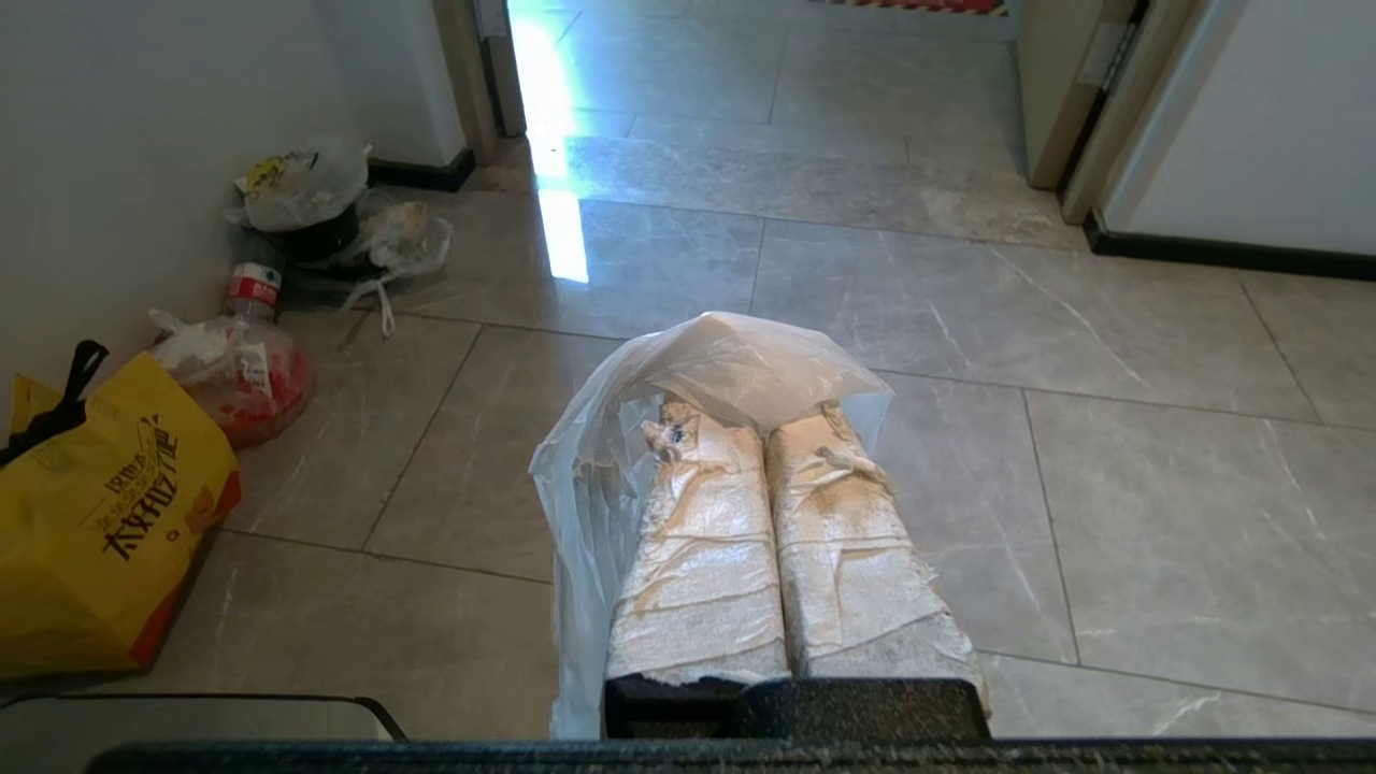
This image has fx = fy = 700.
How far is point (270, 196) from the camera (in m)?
1.016
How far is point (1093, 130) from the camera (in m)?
1.247
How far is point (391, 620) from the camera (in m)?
0.772
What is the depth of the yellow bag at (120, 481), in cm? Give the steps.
True span ≈ 30.6 cm
Opposite edges: (120, 370), (120, 669)
Span in pixels = 669 − 370 = 299 px
Distance from the camera = focal length × true span / span in pixels = 700 × 30.6 / 299 = 71.6 cm
